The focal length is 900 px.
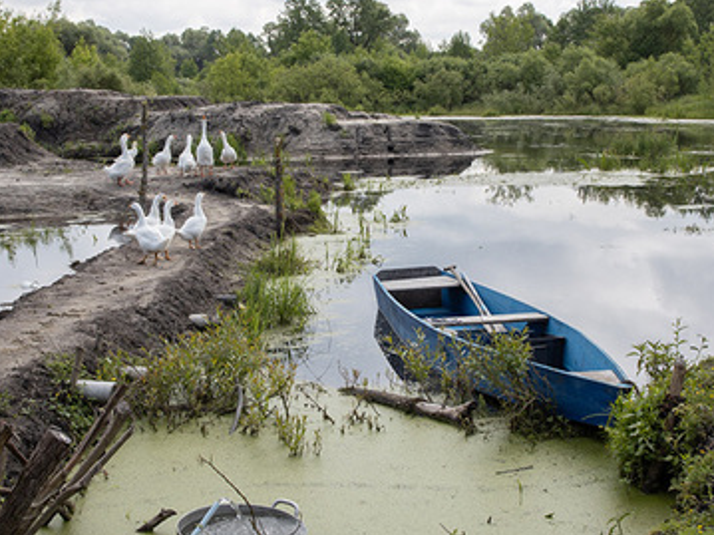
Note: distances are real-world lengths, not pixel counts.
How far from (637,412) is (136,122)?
29.1 metres

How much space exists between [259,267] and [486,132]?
37031 millimetres

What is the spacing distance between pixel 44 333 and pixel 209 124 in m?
24.4

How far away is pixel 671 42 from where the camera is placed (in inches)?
3026

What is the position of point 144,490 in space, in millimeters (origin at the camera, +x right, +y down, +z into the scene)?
(-1609, 1684, 6829)

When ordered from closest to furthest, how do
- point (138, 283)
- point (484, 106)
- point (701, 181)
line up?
point (138, 283)
point (701, 181)
point (484, 106)

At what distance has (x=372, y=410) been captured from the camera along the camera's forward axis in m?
8.52

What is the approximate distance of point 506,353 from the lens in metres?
7.85

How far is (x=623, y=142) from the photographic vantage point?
37824 mm

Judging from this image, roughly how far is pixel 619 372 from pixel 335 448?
2501 mm

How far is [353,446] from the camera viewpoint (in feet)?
25.3

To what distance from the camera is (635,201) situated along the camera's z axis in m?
21.8

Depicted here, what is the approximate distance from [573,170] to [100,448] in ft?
83.5

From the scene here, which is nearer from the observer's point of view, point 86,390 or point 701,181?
point 86,390

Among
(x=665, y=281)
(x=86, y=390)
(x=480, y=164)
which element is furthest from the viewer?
(x=480, y=164)

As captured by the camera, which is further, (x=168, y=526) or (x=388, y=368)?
(x=388, y=368)

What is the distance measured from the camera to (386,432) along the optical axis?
800 centimetres

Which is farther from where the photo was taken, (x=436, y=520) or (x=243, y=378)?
(x=243, y=378)

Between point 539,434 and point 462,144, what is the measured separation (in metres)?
31.1

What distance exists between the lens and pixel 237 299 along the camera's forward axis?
1169 centimetres

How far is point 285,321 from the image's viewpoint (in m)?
11.4

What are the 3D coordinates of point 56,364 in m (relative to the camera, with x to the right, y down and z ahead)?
(-2.69, 0.87, 8.08)

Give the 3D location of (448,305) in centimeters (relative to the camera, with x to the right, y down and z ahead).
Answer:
(118, 49, 1164)
